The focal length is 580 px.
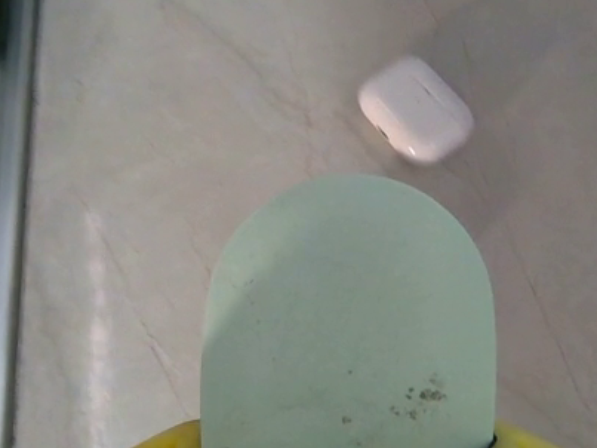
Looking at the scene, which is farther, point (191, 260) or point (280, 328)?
point (191, 260)

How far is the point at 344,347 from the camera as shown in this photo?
0.252 ft

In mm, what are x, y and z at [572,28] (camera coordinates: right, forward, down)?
(164, 342, -117)

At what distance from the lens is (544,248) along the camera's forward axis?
29.3 cm

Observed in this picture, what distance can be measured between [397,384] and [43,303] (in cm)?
25.7

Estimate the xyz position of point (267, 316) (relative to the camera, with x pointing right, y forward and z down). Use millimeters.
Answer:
(-4, 78, 12)

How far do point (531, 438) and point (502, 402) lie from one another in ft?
0.672

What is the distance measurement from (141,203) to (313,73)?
12.1 centimetres

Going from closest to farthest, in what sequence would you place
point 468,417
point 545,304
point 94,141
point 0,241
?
point 468,417 → point 545,304 → point 0,241 → point 94,141

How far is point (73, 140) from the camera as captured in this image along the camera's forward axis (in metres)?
0.325

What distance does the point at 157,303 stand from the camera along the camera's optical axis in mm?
291

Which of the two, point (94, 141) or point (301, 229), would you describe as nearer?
point (301, 229)

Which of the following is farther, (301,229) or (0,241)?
(0,241)

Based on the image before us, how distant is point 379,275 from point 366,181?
13mm

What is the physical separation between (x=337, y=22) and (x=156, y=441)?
30.8cm

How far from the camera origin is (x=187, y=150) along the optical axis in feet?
1.052

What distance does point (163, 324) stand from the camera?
0.941 feet

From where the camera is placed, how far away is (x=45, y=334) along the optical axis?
287 millimetres

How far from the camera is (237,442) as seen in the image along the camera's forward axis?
3.03 inches

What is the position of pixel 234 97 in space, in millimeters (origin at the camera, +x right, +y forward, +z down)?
(-35, 332, -71)

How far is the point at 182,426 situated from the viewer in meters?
0.088

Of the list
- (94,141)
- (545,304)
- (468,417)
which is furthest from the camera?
(94,141)

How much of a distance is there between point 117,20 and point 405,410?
0.335 meters
